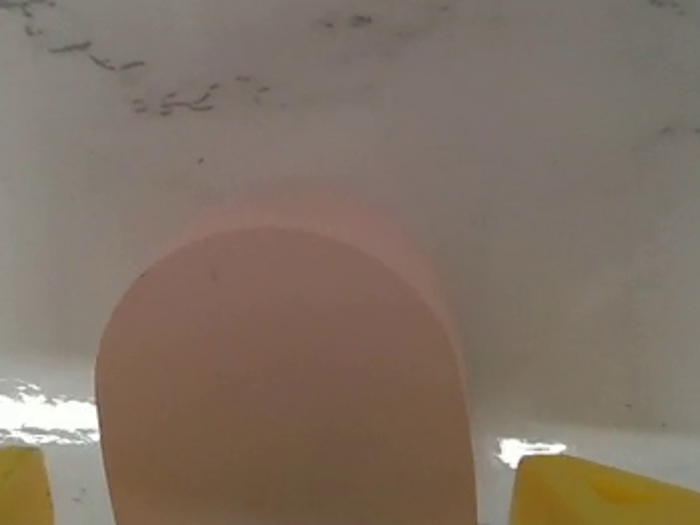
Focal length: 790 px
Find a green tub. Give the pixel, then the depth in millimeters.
Not in this picture.
Depth of the peach case at pixel (287, 439) from the viewer in millimeters? Number only.
94
Give the 3D distance separating the spot at pixel (279, 233) and the spot at pixel (488, 59). In millimeters, please. Number only.
33
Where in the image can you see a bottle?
Not in view.
